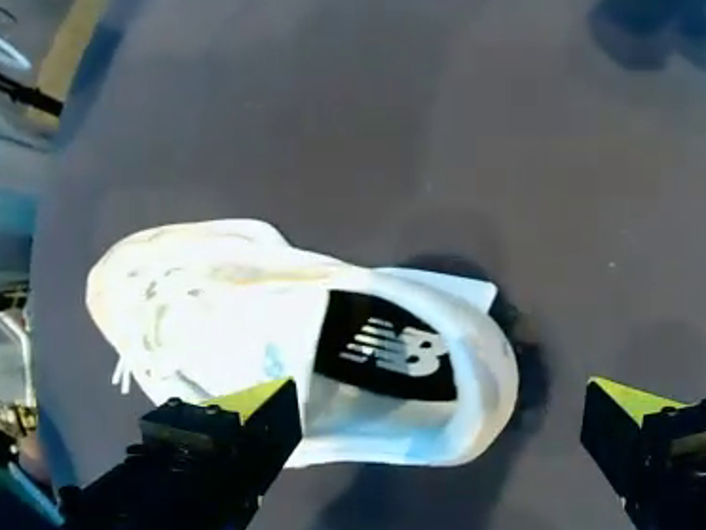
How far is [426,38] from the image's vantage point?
0.811 feet

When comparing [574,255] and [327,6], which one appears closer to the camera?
[574,255]

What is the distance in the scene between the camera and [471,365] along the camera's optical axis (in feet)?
0.446

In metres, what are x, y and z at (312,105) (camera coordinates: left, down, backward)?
(0.032, -0.111, -0.266)

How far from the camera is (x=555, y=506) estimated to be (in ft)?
0.727

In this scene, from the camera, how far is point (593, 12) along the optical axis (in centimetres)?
21.6

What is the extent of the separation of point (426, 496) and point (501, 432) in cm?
7.3

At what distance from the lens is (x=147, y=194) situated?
0.984 feet

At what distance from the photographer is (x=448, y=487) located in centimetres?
24.0

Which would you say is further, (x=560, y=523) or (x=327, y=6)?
(x=327, y=6)

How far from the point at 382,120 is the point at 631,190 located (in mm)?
175

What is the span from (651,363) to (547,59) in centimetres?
22.6

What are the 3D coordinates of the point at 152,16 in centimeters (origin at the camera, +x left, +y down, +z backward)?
(22.0, -23.9, -31.3)

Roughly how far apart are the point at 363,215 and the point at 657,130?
21.6cm

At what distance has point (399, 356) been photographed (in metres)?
0.207

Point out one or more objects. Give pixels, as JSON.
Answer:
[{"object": "shoe", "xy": [283, 321]}]

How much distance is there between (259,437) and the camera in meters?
0.092

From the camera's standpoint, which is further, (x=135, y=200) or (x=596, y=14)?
(x=135, y=200)
